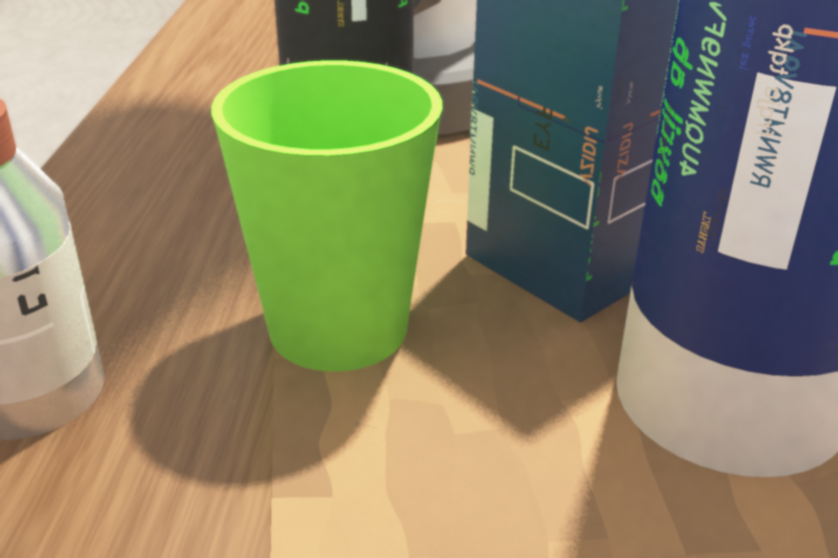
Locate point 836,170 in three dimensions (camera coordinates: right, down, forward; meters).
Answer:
(0.102, -0.027, 0.232)

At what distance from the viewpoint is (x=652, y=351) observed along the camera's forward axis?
29.1cm

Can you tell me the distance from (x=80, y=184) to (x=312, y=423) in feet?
0.67

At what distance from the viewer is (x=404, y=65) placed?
406mm

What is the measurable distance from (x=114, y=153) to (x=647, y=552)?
325mm

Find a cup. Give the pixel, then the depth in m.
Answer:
(331, 203), 0.283 m

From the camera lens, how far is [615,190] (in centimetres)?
33.0

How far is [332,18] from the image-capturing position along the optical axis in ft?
1.24

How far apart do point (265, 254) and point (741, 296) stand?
0.14 m

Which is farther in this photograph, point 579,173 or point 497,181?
point 497,181

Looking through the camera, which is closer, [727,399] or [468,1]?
[727,399]

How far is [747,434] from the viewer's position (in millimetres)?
282

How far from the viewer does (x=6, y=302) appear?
27.5 centimetres

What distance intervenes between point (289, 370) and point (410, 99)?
0.10 m

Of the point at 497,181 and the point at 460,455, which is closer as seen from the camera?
the point at 460,455

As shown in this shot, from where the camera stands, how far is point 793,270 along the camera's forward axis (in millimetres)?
249

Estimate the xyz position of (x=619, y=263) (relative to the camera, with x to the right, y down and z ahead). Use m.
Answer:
(0.075, -0.006, 0.354)

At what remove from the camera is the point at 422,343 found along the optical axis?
344 millimetres
